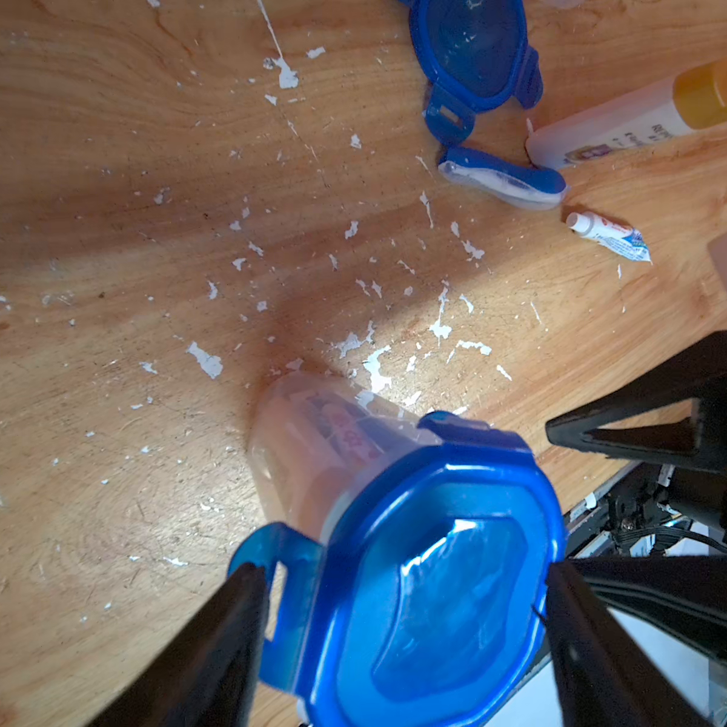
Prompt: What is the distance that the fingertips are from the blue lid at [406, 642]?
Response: About 21 mm

